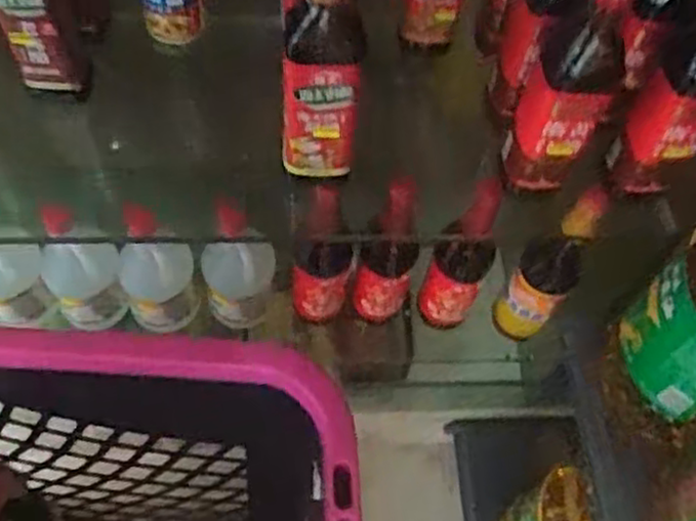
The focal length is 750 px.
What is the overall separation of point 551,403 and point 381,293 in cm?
44.9

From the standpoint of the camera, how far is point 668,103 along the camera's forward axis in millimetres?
617

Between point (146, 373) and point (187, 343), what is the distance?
0.123 ft

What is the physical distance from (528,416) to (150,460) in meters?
0.714

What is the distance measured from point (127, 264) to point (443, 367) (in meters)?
0.436

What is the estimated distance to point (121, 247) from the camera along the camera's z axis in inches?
33.41

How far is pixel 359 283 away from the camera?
0.888 m

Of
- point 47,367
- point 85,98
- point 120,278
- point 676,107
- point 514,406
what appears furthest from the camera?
point 514,406

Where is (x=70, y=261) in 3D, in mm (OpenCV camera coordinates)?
(-322, 1, 859)

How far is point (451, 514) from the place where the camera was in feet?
4.168

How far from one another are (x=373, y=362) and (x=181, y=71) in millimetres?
465

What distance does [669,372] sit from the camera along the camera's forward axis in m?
0.678

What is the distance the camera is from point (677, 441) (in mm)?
739

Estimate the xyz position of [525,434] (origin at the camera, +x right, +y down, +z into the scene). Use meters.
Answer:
(0.286, 0.280, 1.232)

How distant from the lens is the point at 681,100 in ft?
1.997

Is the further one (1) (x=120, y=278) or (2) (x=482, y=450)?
(2) (x=482, y=450)

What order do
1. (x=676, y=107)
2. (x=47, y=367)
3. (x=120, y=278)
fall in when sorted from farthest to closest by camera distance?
(x=120, y=278) → (x=676, y=107) → (x=47, y=367)

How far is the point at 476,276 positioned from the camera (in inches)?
33.62

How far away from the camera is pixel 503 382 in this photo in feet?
3.557

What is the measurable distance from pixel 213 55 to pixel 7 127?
0.224 m

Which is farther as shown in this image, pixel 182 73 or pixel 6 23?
pixel 182 73

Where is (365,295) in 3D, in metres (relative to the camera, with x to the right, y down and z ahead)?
(0.021, 0.042, 0.912)

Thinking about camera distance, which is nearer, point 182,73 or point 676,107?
point 676,107
